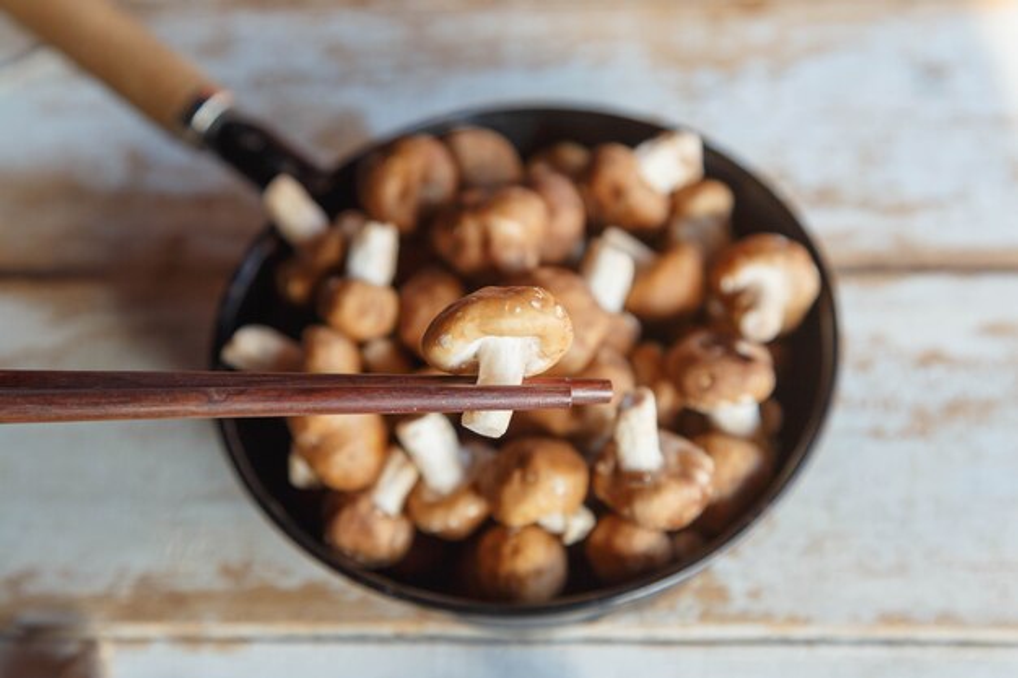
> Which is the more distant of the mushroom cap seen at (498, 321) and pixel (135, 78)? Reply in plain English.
Between the mushroom cap seen at (498, 321) and pixel (135, 78), the one lying at greater depth is pixel (135, 78).
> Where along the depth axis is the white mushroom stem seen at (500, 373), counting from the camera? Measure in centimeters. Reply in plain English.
Along the camera's viewing axis, the white mushroom stem seen at (500, 373) is 42.4 centimeters out.
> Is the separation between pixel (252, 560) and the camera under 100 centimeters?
yep
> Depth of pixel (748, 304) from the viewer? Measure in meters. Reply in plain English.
From the viewpoint of this photo, pixel (748, 304) is 0.535 meters away.
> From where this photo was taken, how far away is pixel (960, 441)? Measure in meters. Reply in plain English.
The z-distance from the camera to pixel (960, 441) is 0.599 meters.
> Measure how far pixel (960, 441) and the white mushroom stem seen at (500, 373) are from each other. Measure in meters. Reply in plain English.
Pixel (960, 441) and the white mushroom stem seen at (500, 373) are 0.247 meters apart.
